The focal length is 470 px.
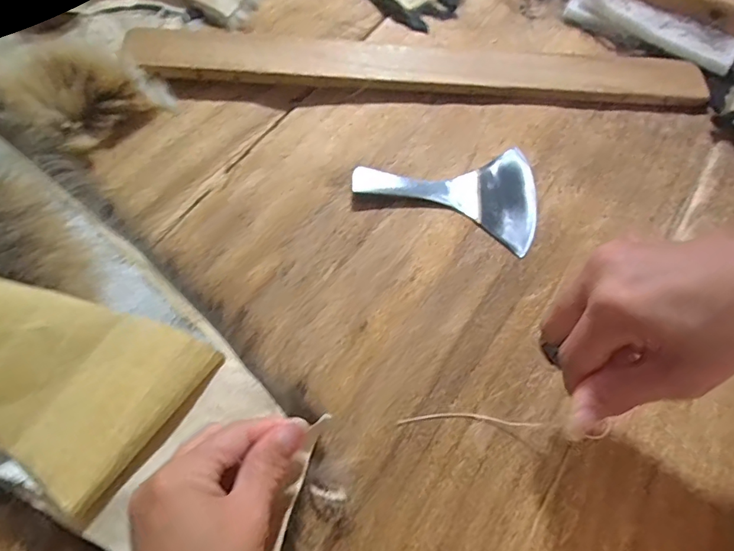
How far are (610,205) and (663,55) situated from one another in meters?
0.17

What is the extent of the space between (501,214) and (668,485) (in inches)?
7.92

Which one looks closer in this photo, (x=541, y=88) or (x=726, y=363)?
(x=726, y=363)

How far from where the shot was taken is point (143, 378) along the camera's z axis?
0.27 meters

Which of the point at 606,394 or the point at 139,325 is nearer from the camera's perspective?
the point at 606,394

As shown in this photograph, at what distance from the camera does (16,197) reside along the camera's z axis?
30.5cm

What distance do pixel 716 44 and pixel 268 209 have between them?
1.356 ft

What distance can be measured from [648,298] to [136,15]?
1.489 feet

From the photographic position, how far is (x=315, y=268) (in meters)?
0.33

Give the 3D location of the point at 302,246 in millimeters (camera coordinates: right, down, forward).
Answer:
(-47, -21, 342)

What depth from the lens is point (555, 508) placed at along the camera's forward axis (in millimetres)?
272

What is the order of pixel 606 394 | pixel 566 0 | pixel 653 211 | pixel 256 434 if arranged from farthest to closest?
pixel 566 0 > pixel 653 211 > pixel 256 434 > pixel 606 394

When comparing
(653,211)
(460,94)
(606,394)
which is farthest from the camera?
(460,94)

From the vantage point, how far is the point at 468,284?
329 mm

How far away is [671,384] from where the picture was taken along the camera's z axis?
20.0cm

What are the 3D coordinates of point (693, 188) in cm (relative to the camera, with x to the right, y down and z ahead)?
(26.2, -7.0, 37.6)

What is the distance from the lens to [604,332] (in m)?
0.21

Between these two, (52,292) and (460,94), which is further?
(460,94)

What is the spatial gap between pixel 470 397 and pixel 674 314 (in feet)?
0.45

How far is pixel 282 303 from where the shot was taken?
1.059 feet

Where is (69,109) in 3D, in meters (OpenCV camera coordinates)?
(-0.225, -0.126, 0.355)

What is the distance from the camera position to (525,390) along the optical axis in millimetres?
301

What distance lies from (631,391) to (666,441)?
111mm
